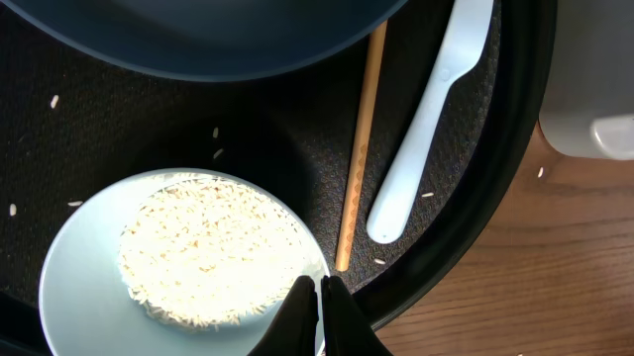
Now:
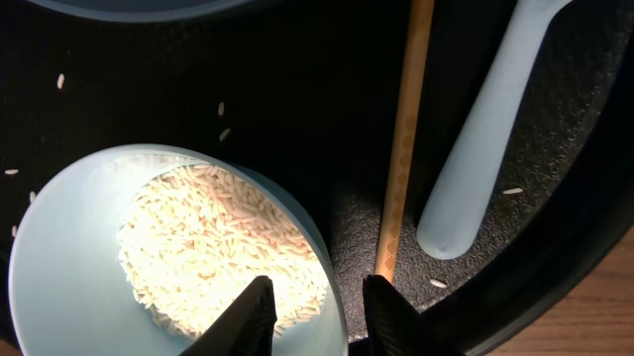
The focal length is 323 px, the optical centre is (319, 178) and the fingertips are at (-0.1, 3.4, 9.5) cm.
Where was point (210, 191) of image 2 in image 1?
[213, 200]
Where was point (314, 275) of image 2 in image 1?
[293, 261]
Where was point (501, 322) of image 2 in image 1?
[418, 286]
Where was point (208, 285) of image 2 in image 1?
[208, 276]
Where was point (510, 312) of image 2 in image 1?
[424, 278]
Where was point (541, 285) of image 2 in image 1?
[444, 256]
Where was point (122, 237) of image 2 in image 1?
[121, 242]
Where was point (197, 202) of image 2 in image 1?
[201, 209]
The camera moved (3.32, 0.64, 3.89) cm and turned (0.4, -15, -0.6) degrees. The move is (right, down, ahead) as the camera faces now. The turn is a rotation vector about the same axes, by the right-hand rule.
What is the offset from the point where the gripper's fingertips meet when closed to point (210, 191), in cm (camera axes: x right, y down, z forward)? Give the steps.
In image 1: (213, 200)
Lens distortion: small
With the camera's turn undone = (213, 200) rotated by (-0.4, 15, 0.6) degrees = (301, 201)
Disparity in x = 301 - 210 = 91 px
Pixels from centre = 301 - 319 = -18 px
Depth = (focal length × move right - pixels from centre × move ahead) / disparity = (323 × 3.32 - (-18) × 3.89) / 91 = (1072.36 - (-70.02)) / 91 = 1142.38 / 91 = 12.6 cm
Right of the camera = (x - centre x) × depth / focal length = (210 - 319) × 12.6 / 323 = -4.3 cm
Down from the camera = (y - centre y) × depth / focal length = (191 - 178) × 12.6 / 323 = 0.5 cm
From the fingertips = (right, down, depth) - fingertips = (-4.3, 0.5, 12.6) - (-0.1, 3.4, 9.5) = (-4.2, -2.9, 3.1) cm
If I closed now, would that point be between the fingertips? no
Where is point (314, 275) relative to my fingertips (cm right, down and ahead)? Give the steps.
In image 1: (293, 261)
Lens distortion: small
With the camera's turn undone = (293, 261) rotated by (-0.4, 15, 0.6) degrees = (377, 265)
Disparity in x = 377 - 314 = 63 px
Pixels from centre = 377 - 319 = 58 px
Depth = (focal length × move right - pixels from centre × move ahead) / disparity = (323 × 3.32 - 58 × 3.89) / 63 = (1072.36 - 225.62) / 63 = 846.74 / 63 = 13.4 cm
Right of the camera = (x - centre x) × depth / focal length = (314 - 319) × 13.4 / 323 = -0.2 cm
Down from the camera = (y - centre y) × depth / focal length = (275 - 178) × 13.4 / 323 = 4.0 cm
From the fingertips = (right, down, depth) - fingertips = (-0.2, 4.0, 13.4) - (-0.1, 3.4, 9.5) = (-0.1, 0.6, 3.9) cm
If I closed now, would that point be between the fingertips? no
